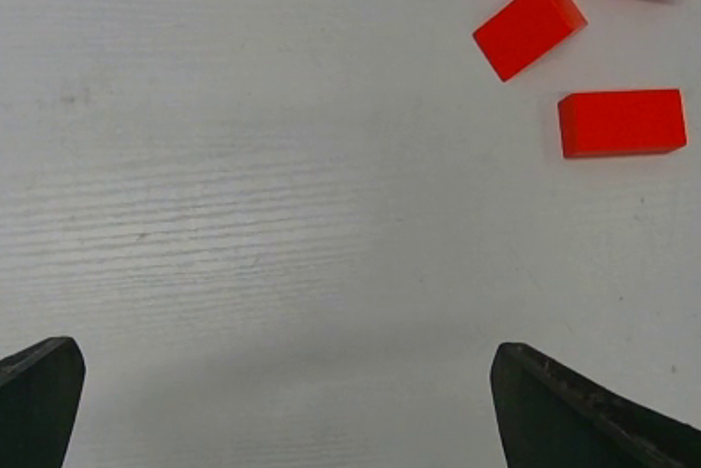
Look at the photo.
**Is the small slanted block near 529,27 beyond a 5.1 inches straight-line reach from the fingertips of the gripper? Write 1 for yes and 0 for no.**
1

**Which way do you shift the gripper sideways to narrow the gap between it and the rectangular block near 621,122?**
right

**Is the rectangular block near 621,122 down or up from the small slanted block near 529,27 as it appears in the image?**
down

